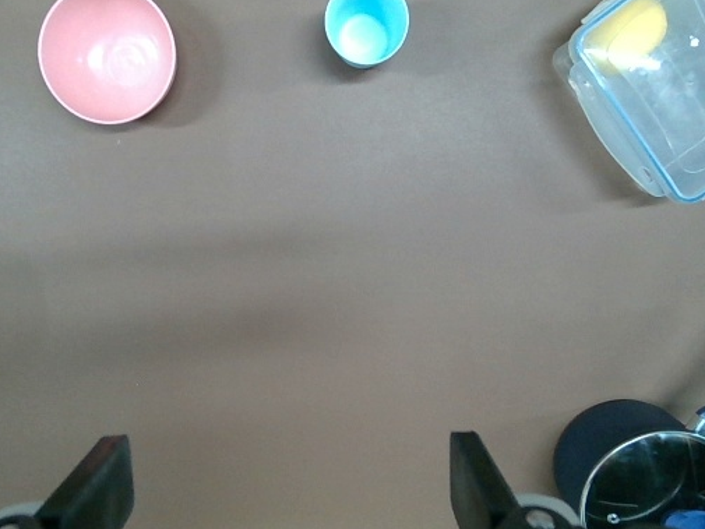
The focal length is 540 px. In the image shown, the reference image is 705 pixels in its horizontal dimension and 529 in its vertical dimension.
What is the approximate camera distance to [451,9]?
0.557m

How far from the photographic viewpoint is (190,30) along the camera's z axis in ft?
1.818

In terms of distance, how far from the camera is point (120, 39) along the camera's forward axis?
20.99 inches

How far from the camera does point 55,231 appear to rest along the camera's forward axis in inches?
23.12

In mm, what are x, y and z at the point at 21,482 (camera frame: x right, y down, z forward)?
(-399, 263, 639)

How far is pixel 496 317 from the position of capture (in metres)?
0.616

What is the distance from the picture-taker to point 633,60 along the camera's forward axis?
525 mm

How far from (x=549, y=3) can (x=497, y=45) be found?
0.068m

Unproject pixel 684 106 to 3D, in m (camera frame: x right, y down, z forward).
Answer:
(0.326, -0.155, 0.535)

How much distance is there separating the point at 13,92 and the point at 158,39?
18.2 centimetres

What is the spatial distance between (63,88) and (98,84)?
3.5cm

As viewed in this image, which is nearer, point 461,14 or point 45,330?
point 461,14

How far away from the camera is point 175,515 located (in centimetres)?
65.0

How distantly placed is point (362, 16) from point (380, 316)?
318 mm

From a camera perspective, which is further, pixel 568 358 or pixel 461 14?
pixel 568 358

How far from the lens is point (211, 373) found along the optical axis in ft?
2.033

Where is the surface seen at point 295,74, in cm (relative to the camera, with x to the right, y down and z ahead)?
(-6.1, -20.2, 56.5)

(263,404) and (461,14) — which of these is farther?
(263,404)

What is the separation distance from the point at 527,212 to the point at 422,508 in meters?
0.369

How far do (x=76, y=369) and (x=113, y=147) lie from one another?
260 mm

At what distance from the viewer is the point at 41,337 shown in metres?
0.608
